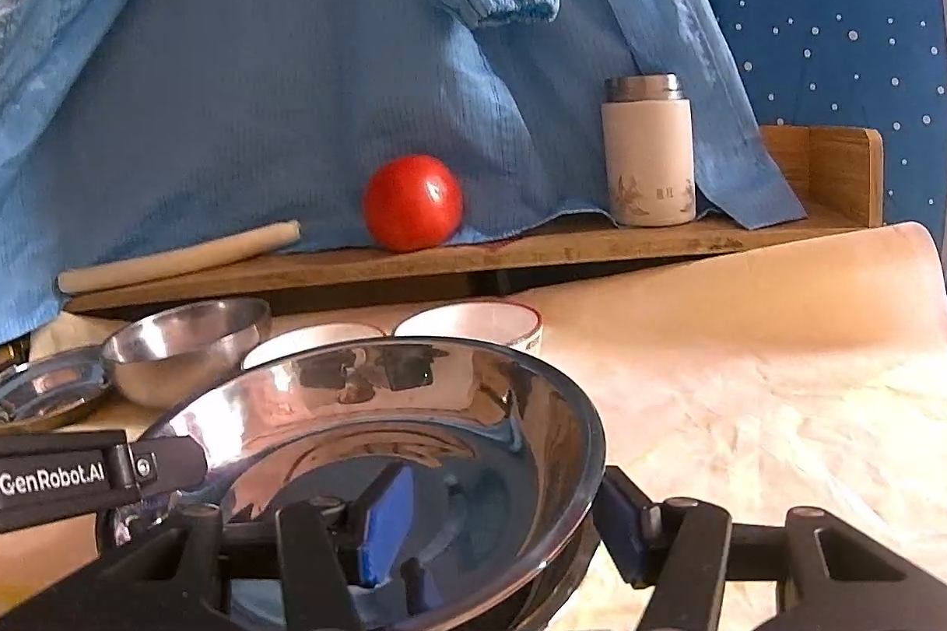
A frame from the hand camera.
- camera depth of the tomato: 38 cm
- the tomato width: 7 cm
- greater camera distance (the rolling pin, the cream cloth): The rolling pin
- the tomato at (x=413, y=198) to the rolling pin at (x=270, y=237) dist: 14 cm
